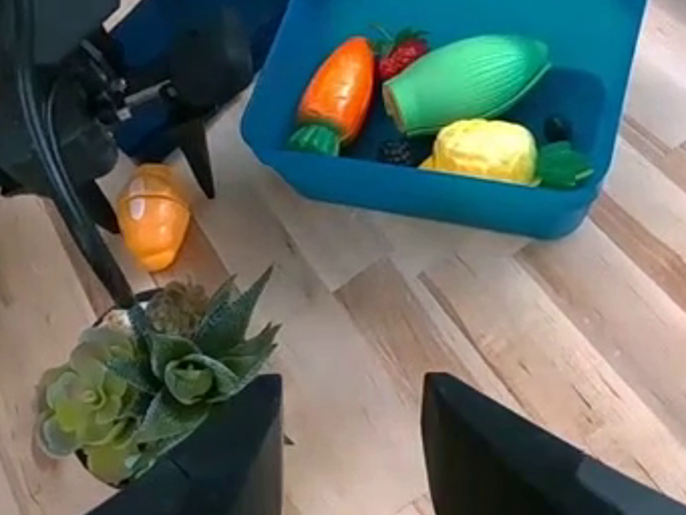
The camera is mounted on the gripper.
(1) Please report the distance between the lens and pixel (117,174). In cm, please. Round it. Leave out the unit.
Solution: 45
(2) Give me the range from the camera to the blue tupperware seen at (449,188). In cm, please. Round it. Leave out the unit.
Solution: 33
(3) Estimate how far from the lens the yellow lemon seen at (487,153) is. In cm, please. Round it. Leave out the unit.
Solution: 33
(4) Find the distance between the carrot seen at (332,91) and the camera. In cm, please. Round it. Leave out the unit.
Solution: 39
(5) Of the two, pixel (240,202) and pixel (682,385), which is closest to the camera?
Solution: pixel (682,385)
